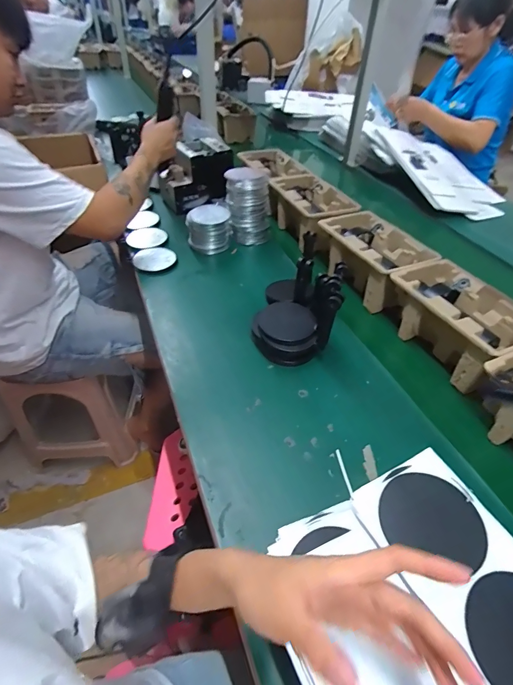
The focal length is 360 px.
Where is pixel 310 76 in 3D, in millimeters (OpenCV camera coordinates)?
(304, -1503, 2038)

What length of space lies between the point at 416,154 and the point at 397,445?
1131 millimetres

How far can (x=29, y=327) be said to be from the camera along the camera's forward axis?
84.2 centimetres

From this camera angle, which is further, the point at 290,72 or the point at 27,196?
the point at 290,72

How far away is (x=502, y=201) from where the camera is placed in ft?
3.78

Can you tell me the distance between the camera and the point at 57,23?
2001 millimetres

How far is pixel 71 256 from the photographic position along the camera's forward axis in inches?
46.58

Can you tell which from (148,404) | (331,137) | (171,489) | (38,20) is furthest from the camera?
(38,20)

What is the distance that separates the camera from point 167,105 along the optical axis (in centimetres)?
91.9

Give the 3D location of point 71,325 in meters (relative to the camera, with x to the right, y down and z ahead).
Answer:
(-0.451, -0.041, 0.879)

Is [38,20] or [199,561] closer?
[199,561]

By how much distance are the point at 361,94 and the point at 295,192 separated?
0.70 meters

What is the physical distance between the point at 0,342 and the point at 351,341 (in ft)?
2.53

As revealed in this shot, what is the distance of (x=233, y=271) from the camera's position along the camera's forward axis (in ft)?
2.69

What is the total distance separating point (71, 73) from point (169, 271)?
5.908 feet

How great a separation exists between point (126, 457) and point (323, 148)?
4.937 ft

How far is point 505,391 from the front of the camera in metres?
0.33

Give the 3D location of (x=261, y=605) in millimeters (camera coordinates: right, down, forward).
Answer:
(3, 169, 233)

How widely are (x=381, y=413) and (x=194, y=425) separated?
0.28 metres

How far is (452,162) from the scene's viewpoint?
4.080 ft

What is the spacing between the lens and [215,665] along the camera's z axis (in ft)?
1.60

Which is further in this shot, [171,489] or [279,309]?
[171,489]

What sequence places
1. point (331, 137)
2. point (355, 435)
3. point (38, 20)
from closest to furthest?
point (355, 435) → point (331, 137) → point (38, 20)
